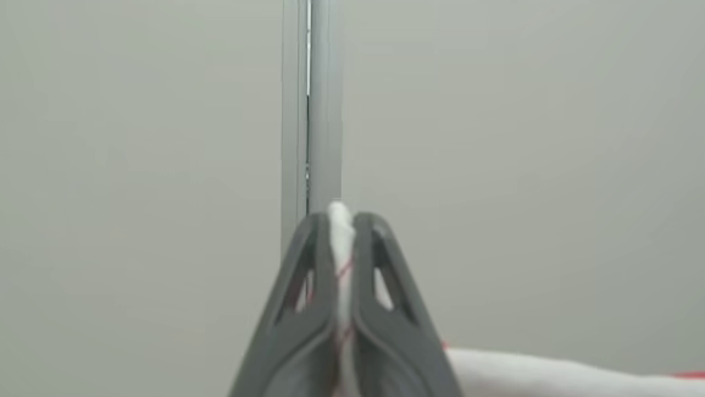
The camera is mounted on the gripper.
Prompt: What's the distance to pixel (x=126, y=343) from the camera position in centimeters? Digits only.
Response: 61.0

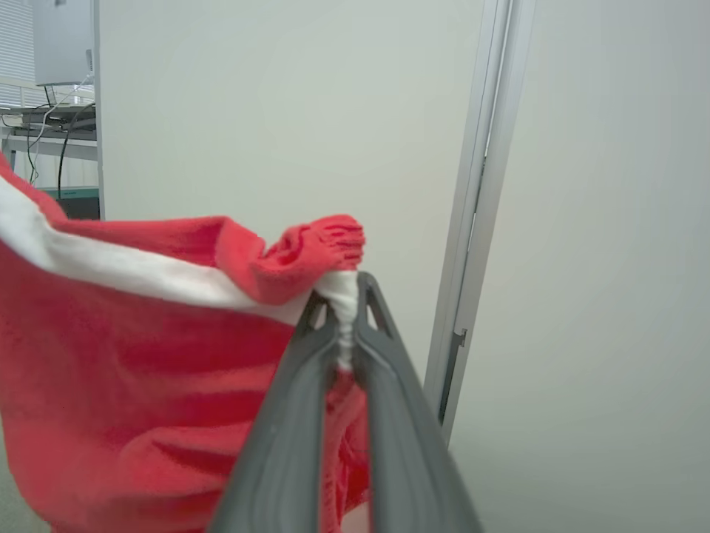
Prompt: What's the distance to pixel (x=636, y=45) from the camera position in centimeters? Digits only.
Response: 46.9

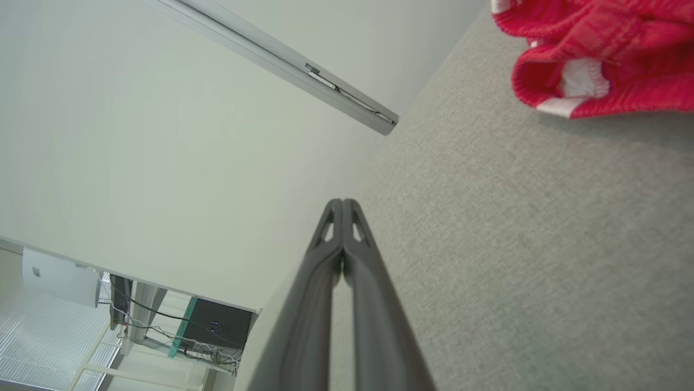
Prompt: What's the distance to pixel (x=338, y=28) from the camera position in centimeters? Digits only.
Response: 56.5

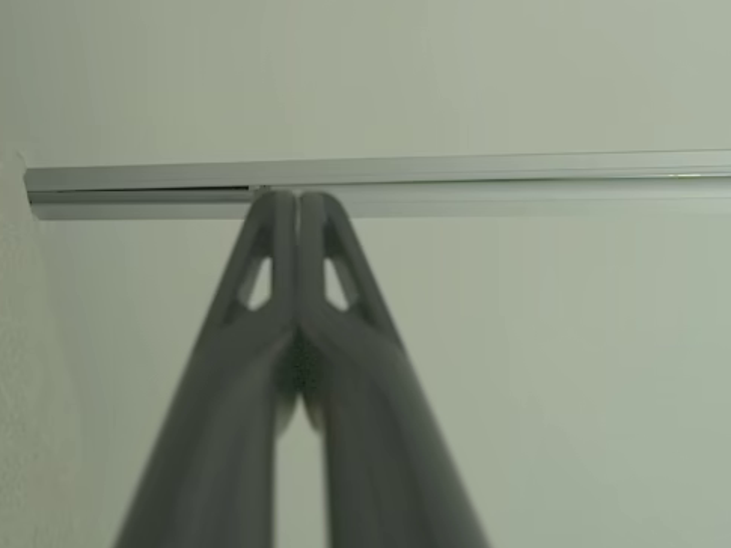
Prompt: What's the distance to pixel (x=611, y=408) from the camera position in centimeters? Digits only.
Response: 93.0

